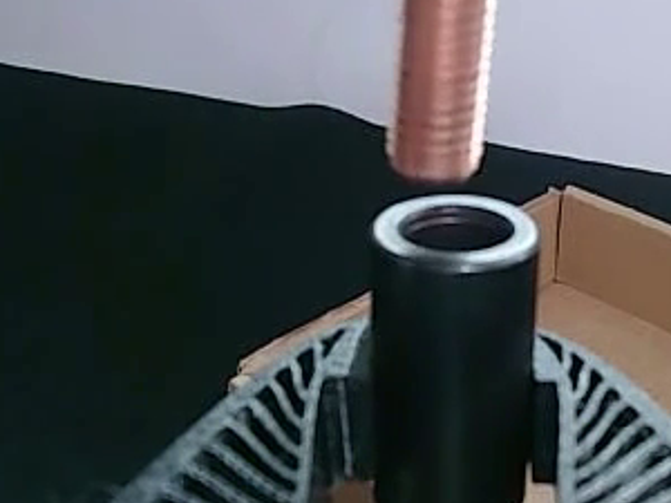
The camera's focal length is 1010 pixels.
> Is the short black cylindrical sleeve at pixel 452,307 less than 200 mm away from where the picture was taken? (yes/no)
Yes
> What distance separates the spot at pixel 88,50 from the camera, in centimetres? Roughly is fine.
64
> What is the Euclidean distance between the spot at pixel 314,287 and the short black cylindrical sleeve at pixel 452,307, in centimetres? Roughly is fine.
34
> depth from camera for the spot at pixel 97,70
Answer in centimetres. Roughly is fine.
64
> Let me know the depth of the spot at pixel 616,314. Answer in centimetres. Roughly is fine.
38
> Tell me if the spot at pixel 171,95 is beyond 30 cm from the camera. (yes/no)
Yes
